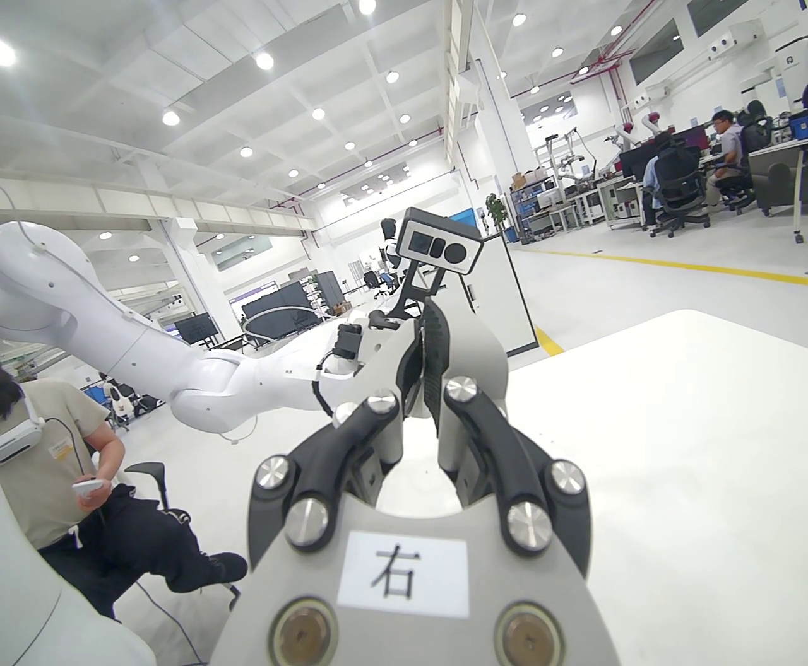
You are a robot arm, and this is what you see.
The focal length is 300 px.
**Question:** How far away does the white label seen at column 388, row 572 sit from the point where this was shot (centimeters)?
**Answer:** 5.4 centimeters

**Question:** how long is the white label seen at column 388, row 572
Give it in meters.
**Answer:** 0.024 meters

